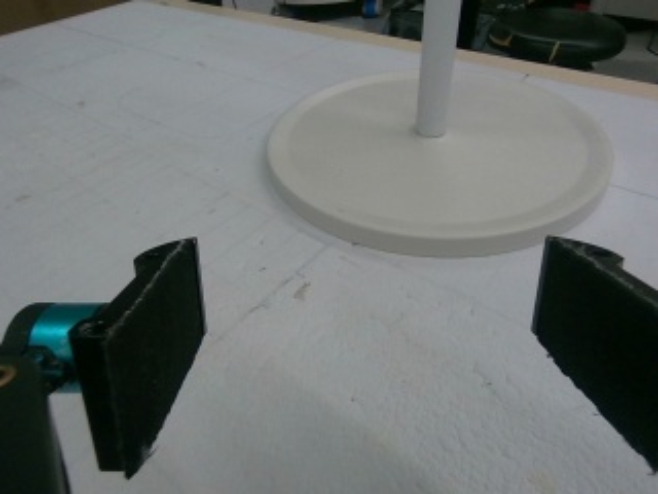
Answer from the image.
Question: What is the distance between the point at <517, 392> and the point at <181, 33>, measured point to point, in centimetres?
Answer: 53.6

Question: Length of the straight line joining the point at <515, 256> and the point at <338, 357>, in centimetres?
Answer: 9.9

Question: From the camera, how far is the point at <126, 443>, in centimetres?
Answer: 6.8

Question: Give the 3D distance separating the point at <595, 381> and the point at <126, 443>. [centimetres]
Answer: 8.3

